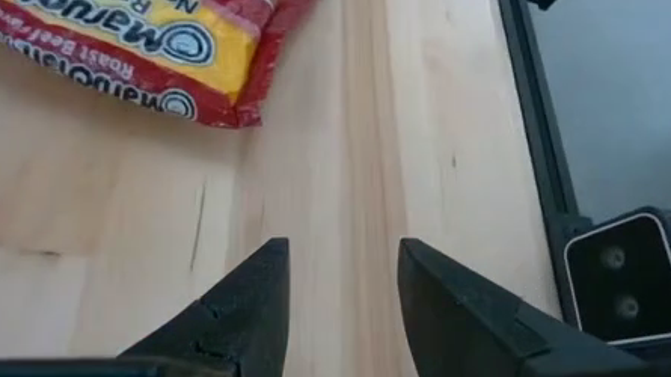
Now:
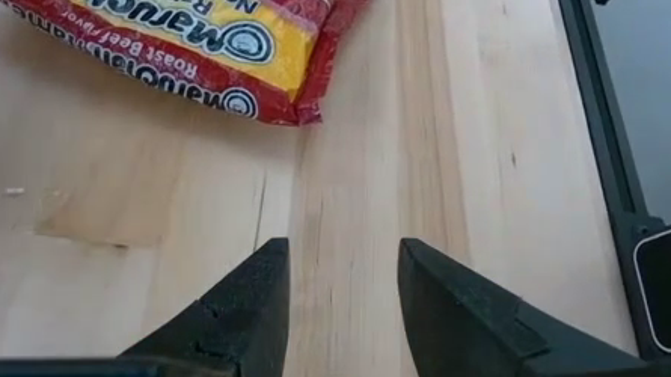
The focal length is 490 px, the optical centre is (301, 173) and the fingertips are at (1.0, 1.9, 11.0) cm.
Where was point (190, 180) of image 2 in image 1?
[127, 184]
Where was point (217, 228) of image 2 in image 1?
[156, 233]
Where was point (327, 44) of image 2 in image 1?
[270, 46]
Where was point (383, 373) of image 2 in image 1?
[323, 376]
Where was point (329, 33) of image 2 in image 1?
[272, 35]
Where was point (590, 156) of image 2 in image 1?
[527, 161]
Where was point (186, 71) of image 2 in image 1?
[122, 72]
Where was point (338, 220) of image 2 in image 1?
[280, 224]
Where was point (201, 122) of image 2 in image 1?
[137, 124]
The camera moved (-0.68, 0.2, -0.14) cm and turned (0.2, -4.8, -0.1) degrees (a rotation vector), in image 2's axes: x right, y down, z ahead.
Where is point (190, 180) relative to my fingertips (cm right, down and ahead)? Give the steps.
Same point in image 1: (127, 184)
Lens distortion: small
Corrected for the turn = (127, 184) rotated by (-0.2, 4.8, 0.1) degrees = (172, 185)
Disparity in x = 172 - 190 = -18 px
Pixels from centre = 172 - 301 = -129 px
Depth = (focal length × move right - pixels from centre × move ahead) / disparity = (490 × (-0.68) - (-129) × (-0.14)) / (-18) = (-333.2 - 18.06) / (-18) = -351.26 / (-18) = 19.5 cm
Right of the camera = (x - centre x) × depth / focal length = (190 - 301) × 19.5 / 490 = -4.4 cm
Down from the camera = (y - centre y) × depth / focal length = (180 - 173) × 19.5 / 490 = 0.3 cm
From the fingertips = (right, down, depth) - fingertips = (-4.4, 0.3, 19.5) - (1.0, 1.9, 11.0) = (-5.4, -1.6, 8.5) cm
Between the fingers? no
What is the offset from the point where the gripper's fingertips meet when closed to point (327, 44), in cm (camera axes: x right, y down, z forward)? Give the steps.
Same point in image 1: (270, 46)
Lens distortion: small
Corrected for the turn = (270, 46) rotated by (-0.2, 4.8, 0.1) degrees = (311, 48)
Disparity in x = 311 - 327 = -16 px
Pixels from centre = 311 - 301 = 10 px
Depth = (focal length × move right - pixels from centre × move ahead) / disparity = (490 × (-0.68) - 10 × (-0.14)) / (-16) = (-333.2 - (-1.4)) / (-16) = -331.8 / (-16) = 20.7 cm
Right of the camera = (x - centre x) × depth / focal length = (327 - 301) × 20.7 / 490 = 1.1 cm
Down from the camera = (y - centre y) × depth / focal length = (44 - 173) × 20.7 / 490 = -5.4 cm
From the fingertips = (right, down, depth) - fingertips = (1.1, -5.4, 20.7) - (1.0, 1.9, 11.0) = (0.1, -7.3, 9.7) cm
Between the fingers? no
